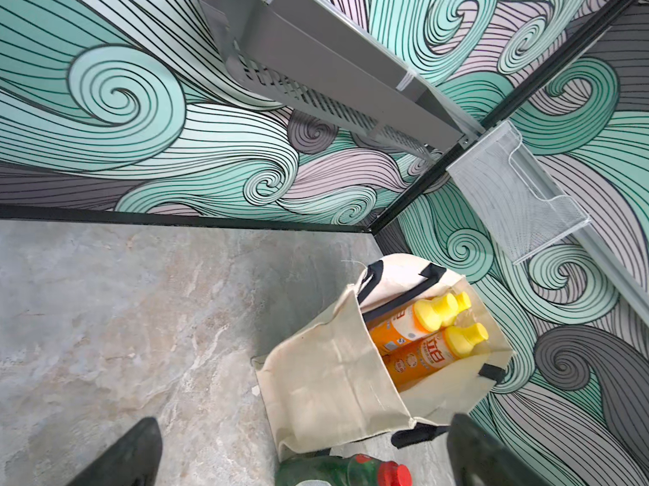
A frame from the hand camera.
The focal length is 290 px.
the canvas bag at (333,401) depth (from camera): 0.347 metres
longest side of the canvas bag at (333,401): 0.419 metres
